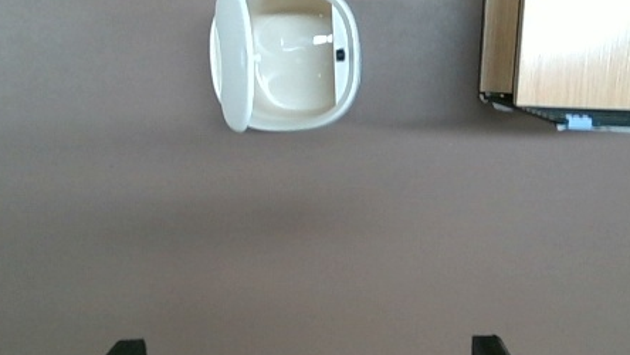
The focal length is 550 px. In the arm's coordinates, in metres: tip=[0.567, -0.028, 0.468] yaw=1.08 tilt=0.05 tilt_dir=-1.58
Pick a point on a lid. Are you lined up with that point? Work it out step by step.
Lid: pixel (229, 56)
Spot straight below the gripper: (362, 127)
Error right in the image ≈ -0.108 m
Error up in the image ≈ 0.082 m
Image right, in the arm's axes = (cos(yaw), sin(yaw)) = (cos(1.08), sin(1.08)) = (0.471, 0.882)
Image up, in the arm's axes = (-sin(yaw), cos(yaw)) = (-0.882, 0.471)
Move = error right × image right + error up × image up = -0.108 × (0.471, 0.882) + 0.082 × (-0.882, 0.471) = (-0.123, -0.057) m
Goal = tip + move = (0.567, -0.028) + (-0.123, -0.057) = (0.444, -0.085) m
Distance to move = √((-0.123)² + (-0.057)²) = 0.136 m
Lined up (within 0.02 m)? 0.136 ≥ 0.02, so no
